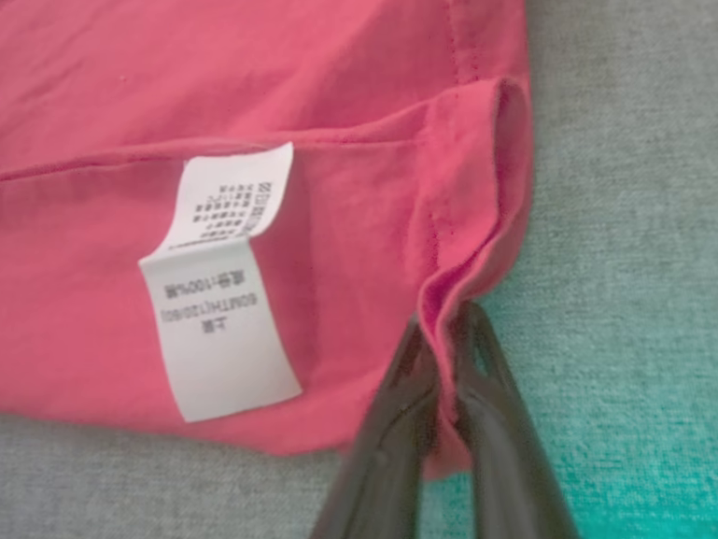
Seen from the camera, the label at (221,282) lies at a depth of 9.7cm.
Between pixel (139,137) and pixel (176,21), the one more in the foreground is pixel (139,137).
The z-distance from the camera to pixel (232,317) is 9.7cm.
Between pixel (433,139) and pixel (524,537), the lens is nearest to pixel (524,537).
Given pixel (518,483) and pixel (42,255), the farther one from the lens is pixel (42,255).
